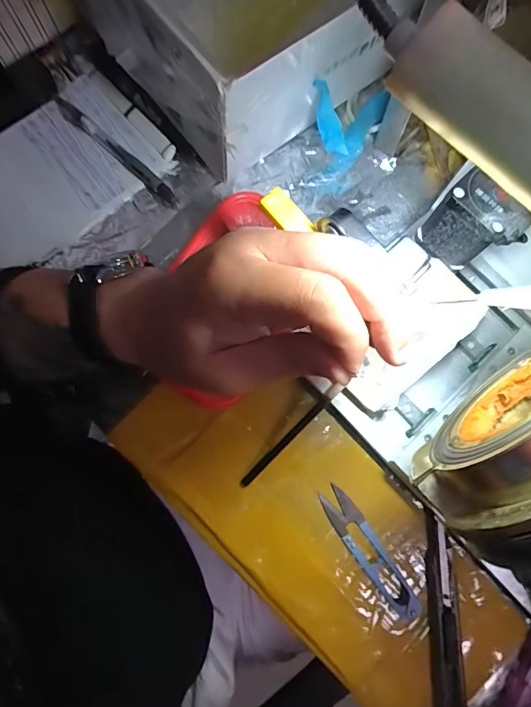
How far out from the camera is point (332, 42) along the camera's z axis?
0.29 m

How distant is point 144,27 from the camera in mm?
293

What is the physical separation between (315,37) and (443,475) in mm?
277

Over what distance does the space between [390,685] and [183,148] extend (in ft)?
1.48

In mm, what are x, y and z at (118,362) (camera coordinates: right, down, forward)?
(-86, 5, 247)

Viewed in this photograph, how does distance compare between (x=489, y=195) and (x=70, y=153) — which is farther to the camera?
(x=70, y=153)

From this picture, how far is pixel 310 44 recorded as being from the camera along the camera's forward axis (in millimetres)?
276

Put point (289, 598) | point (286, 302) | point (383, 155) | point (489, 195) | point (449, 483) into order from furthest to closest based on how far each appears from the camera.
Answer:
point (383, 155) → point (289, 598) → point (489, 195) → point (449, 483) → point (286, 302)

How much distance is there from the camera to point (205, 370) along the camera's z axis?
0.640 feet

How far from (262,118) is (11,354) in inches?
9.20

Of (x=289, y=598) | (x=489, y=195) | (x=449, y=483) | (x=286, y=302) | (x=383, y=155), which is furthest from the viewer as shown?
(x=383, y=155)

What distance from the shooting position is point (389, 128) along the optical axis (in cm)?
35.4

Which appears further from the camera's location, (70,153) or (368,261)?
(70,153)

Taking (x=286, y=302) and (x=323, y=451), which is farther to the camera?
(x=323, y=451)

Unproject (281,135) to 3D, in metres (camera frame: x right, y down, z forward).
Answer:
(0.013, -0.181, 0.348)

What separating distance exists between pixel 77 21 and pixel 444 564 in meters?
0.55

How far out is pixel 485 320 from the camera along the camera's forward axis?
325 millimetres

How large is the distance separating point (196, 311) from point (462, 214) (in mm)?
180

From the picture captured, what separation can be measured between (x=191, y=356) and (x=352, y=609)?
0.23 meters

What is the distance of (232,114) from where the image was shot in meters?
0.28

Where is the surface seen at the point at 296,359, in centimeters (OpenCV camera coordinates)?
(1.4, 0.3, 18.6)

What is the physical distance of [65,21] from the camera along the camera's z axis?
15.29 inches

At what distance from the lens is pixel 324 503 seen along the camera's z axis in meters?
0.31
